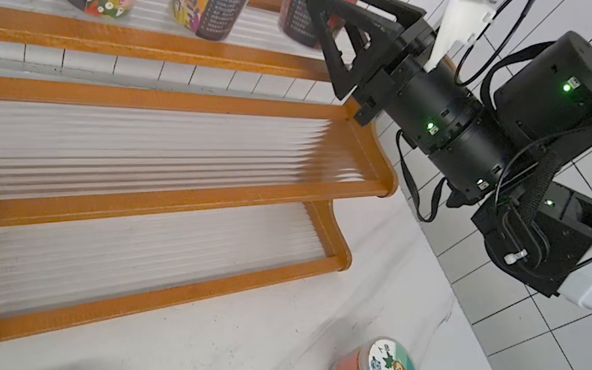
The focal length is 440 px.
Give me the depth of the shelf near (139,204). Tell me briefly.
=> Looks like 0.393 m.
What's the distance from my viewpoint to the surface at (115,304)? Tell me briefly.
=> 0.470 m from the camera.
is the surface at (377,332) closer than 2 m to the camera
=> yes
